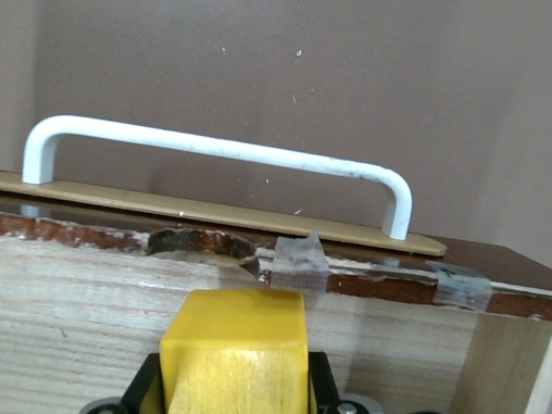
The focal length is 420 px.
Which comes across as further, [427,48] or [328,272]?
[427,48]

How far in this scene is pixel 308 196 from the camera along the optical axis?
0.33 m

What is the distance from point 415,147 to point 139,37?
220mm

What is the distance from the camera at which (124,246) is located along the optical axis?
0.14 meters

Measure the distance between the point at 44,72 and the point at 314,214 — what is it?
0.23 meters

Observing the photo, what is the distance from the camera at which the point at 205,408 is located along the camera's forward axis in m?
0.14

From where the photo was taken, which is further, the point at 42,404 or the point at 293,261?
the point at 42,404

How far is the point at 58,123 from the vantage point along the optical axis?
6.59 inches

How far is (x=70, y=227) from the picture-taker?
0.459 feet

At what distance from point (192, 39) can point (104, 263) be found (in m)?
0.17

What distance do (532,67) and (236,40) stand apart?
0.728ft

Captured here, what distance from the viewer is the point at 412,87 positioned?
31.8cm

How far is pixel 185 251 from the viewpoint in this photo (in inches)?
6.17

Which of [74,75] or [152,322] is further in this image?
[74,75]

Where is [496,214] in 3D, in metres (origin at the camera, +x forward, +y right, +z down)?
(0.347, 0.180, 0.006)

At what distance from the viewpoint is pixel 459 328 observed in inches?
8.92

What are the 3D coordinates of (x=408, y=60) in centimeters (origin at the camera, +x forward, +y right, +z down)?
(31.3, 9.7, -10.8)

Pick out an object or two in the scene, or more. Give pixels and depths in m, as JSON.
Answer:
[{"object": "yellow block", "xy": [236, 380], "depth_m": 0.136}, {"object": "white handle", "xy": [220, 152], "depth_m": 0.173}]
